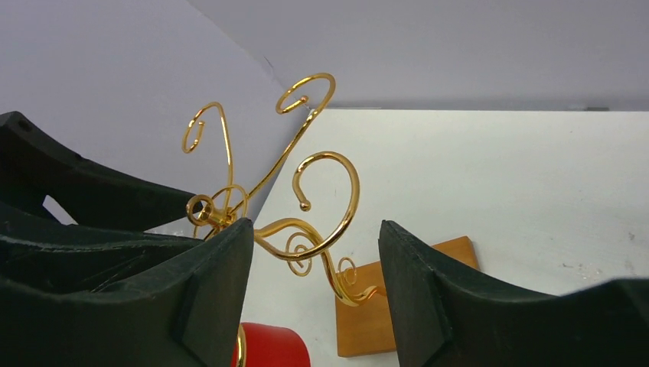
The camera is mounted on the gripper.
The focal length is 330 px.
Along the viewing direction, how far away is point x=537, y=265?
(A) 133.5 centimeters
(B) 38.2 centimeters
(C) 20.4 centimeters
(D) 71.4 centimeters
(B)

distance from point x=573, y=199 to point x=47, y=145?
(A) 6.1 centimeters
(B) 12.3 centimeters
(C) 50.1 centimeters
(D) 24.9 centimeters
(C)

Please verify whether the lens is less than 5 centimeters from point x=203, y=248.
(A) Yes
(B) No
(B)

